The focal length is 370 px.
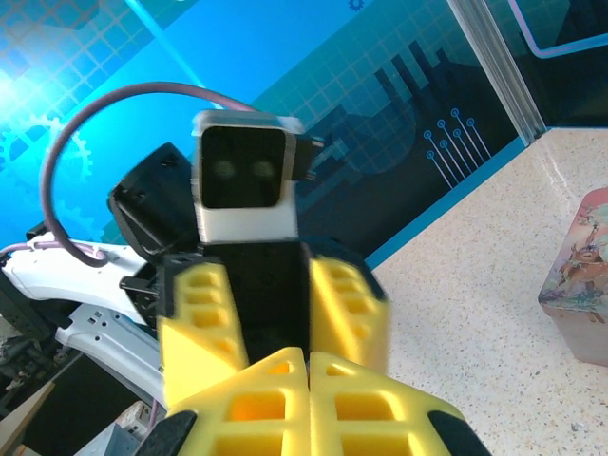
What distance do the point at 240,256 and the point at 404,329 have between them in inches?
17.91

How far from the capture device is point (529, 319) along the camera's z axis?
44.7cm

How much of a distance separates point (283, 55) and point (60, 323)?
57.6 centimetres

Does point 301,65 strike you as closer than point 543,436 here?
No

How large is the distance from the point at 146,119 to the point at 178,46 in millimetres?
144

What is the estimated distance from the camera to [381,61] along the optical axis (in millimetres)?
736

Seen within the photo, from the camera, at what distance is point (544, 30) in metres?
0.637

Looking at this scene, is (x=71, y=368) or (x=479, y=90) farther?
(x=71, y=368)

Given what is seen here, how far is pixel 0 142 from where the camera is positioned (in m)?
0.660

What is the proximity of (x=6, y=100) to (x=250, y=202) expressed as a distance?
0.711m

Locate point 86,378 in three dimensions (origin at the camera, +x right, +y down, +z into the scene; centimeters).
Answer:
(-122.5, 82.3, 206.4)

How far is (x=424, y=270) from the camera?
0.658 metres

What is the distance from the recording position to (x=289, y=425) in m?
0.060

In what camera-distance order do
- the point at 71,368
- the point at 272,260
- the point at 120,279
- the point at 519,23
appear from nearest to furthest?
the point at 272,260 < the point at 120,279 < the point at 519,23 < the point at 71,368

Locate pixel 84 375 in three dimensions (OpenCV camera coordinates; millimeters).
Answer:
(-1238, 805, 2058)

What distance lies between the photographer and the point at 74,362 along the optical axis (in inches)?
79.86

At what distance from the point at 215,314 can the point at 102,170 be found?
686mm

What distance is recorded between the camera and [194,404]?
0.066 m

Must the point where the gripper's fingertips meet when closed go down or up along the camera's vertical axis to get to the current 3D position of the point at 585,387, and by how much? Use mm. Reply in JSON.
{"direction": "down", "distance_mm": 114}

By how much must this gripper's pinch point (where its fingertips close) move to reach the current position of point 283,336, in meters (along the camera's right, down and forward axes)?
(-0.013, 0.020, 0.101)

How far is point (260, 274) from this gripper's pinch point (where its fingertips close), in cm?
9.8

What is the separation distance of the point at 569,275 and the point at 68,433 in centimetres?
267.2

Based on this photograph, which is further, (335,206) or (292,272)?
(335,206)

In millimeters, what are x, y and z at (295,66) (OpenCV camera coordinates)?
(-18, -319, 713)

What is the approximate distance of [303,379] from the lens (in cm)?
7.5

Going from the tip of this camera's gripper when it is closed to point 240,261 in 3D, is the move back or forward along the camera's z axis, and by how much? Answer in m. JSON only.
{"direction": "forward", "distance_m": 0.090}

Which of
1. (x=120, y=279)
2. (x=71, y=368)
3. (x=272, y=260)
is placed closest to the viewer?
(x=272, y=260)
